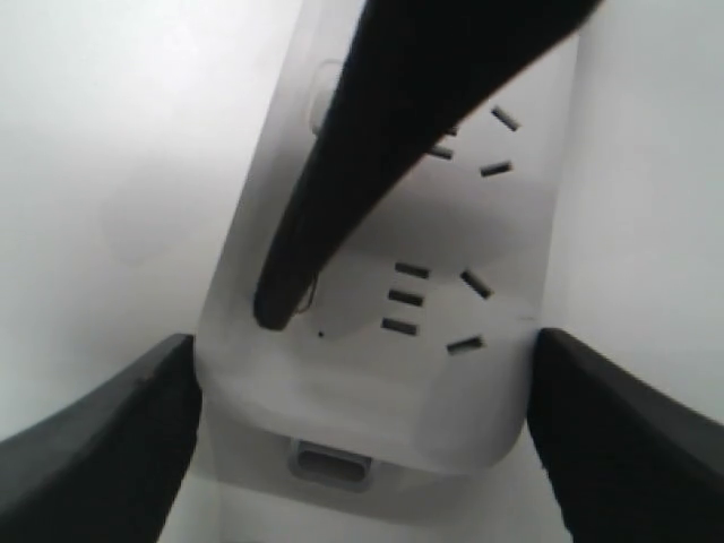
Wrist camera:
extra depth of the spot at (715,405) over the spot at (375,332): 1.4 in
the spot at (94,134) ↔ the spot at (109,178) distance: 0.5 in
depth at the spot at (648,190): 6.3 in
